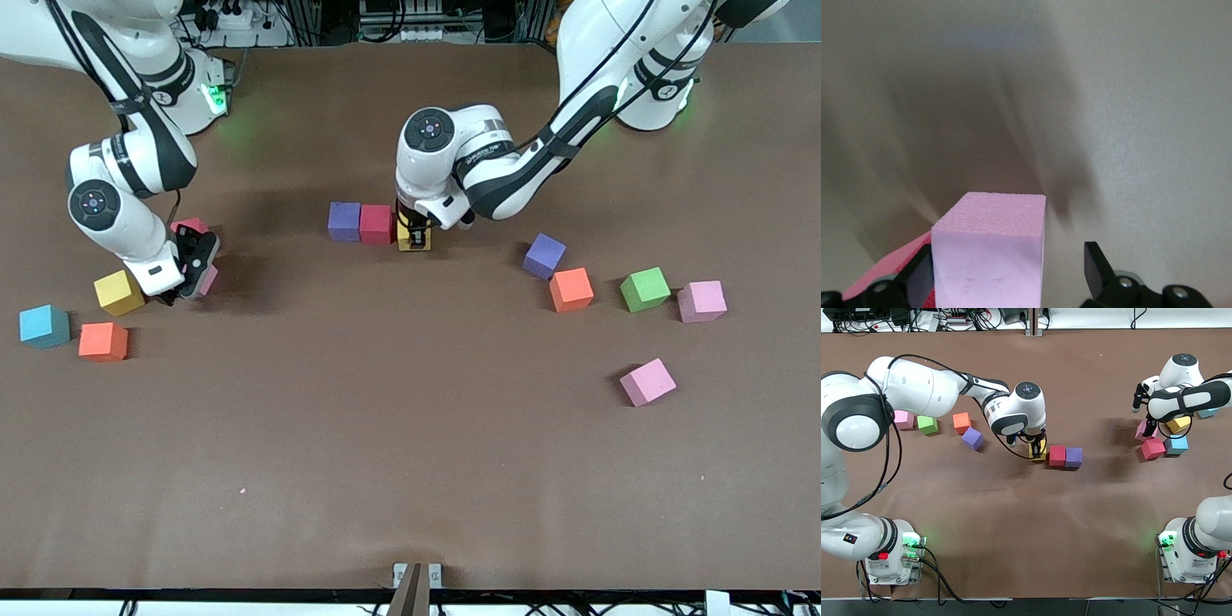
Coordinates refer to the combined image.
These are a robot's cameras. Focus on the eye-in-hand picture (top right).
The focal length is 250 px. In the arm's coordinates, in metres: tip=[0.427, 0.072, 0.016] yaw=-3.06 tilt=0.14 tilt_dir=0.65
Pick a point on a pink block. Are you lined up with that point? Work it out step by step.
Pink block: pixel (991, 251)
Going straight down, the gripper lands at: (1011, 245)
Offset right in the image ≈ -0.004 m
Offset up in the image ≈ 0.018 m, after correcting for the viewing angle (in raw pixels, the point is below the landing spot)
Image right, in the arm's axes = (cos(yaw), sin(yaw)) = (cos(-3.06), sin(-3.06)) = (-0.997, -0.082)
Image up, in the arm's axes = (-sin(yaw), cos(yaw)) = (0.082, -0.997)
Move = offset right * image right + offset up * image up = -0.004 * (-0.997, -0.082) + 0.018 * (0.082, -0.997) = (0.005, -0.018) m
Goal = tip + move = (0.427, 0.072) + (0.005, -0.018) = (0.432, 0.054) m
Length of the move = sqrt(0.005^2 + (-0.018)^2) = 0.019 m
Lined up (within 0.02 m)? 0.019 < 0.02, so yes
